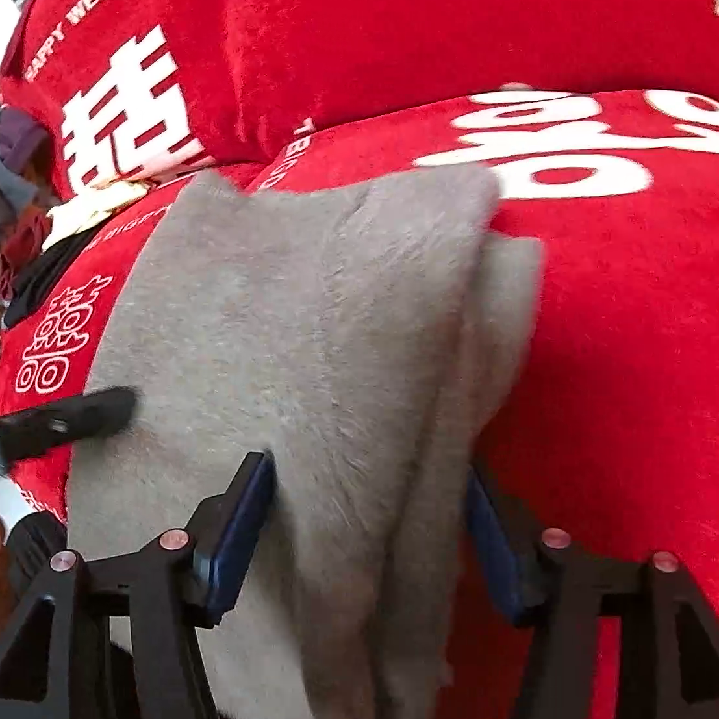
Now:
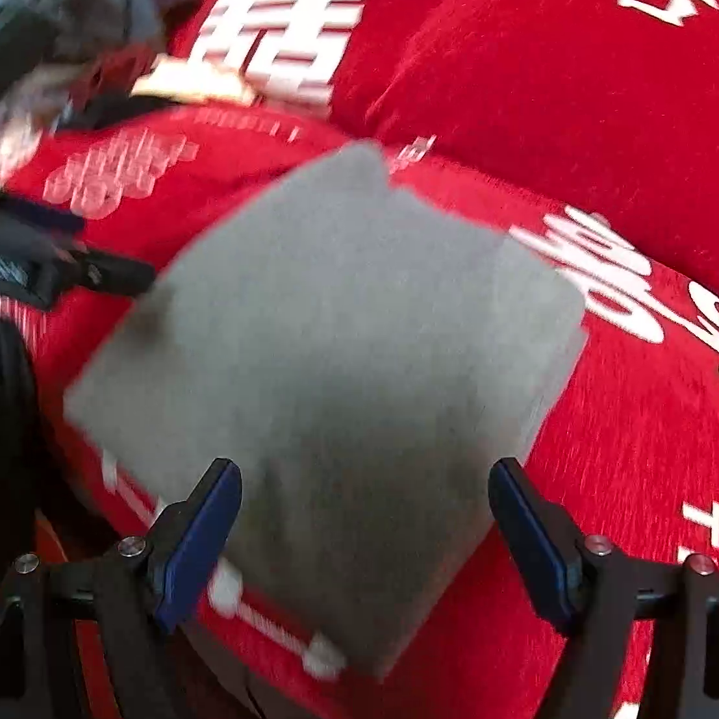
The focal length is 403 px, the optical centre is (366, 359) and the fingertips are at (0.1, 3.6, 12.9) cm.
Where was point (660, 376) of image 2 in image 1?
[664, 231]
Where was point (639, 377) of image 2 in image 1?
[637, 249]
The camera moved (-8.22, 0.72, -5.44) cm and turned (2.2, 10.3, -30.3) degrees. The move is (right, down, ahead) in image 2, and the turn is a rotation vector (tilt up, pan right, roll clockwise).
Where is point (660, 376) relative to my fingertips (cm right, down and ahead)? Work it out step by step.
Match in image 1: (664, 231)
Lens distortion: too large to triangulate
Depth by eye ≈ 24.6 cm
Right of the camera ≈ 22.4 cm
Down from the camera ≈ 1.3 cm
Offset = (right, down, depth) − fingertips = (22.4, 1.3, 24.6) − (0.1, 3.6, 12.9) = (22.3, -2.3, 11.7) cm
Would closing now pinch that exact spot? no
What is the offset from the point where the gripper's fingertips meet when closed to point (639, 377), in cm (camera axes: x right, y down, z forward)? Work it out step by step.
Match in image 1: (637, 249)
Lens distortion: too large to triangulate
Depth by eye ≈ 24.2 cm
Right of the camera ≈ 19.8 cm
Down from the camera ≈ 1.3 cm
Offset = (right, down, depth) − fingertips = (19.8, 1.3, 24.2) − (0.1, 3.6, 12.9) = (19.7, -2.3, 11.3) cm
Would closing now pinch that exact spot? no
